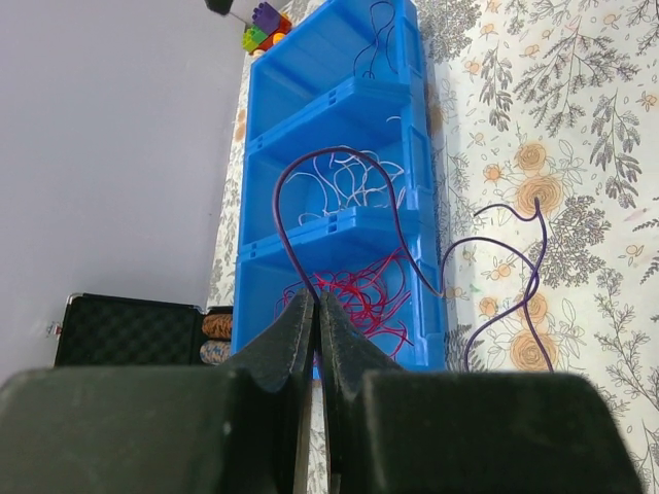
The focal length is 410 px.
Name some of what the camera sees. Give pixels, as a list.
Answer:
- thin purple cable [339, 149]
- dark strand [376, 42]

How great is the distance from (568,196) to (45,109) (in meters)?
0.739

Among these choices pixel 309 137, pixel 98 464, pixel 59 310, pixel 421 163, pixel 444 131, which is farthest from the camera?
pixel 59 310

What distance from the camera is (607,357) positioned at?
319 millimetres

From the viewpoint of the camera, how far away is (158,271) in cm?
73.8

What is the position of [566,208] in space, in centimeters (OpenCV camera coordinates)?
(22.3, -3.8, 36.3)

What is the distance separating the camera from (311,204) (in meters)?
0.610

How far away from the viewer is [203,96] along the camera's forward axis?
83.5 cm

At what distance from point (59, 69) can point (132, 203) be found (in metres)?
0.240

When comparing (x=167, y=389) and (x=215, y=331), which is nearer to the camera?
(x=167, y=389)

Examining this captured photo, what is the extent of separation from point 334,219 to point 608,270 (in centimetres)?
24.6

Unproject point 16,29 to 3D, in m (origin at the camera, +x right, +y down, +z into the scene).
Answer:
(-0.470, -0.342, 0.618)

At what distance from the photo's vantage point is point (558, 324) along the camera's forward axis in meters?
0.348

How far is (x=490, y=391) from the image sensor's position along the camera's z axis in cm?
3.3

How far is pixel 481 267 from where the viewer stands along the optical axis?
408 millimetres

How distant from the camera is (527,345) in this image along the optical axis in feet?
1.188

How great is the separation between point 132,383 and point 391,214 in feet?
1.250
